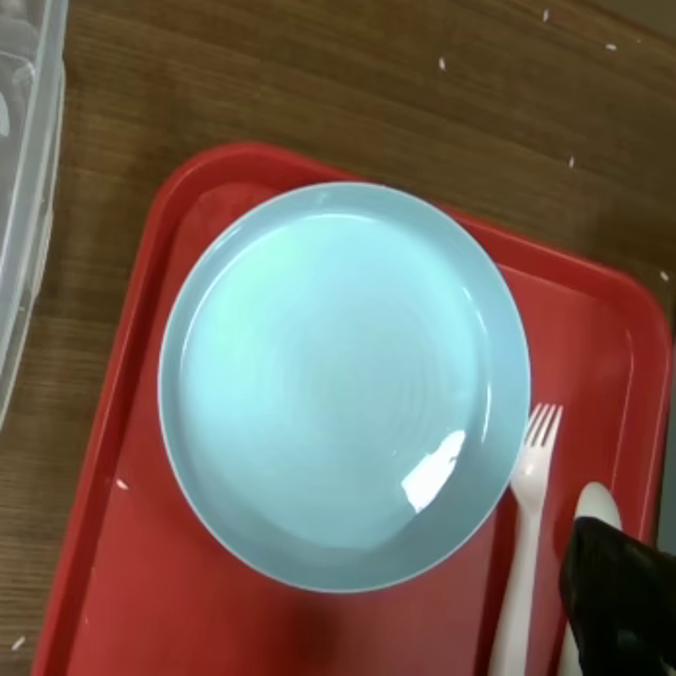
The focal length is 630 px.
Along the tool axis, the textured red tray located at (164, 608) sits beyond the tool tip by 123mm.
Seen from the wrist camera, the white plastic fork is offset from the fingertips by 140mm right.
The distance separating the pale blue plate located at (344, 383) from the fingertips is 212mm.
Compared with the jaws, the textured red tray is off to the left.
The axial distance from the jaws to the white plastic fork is 189mm.
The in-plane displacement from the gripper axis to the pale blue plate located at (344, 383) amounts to 40mm right and 85mm down.
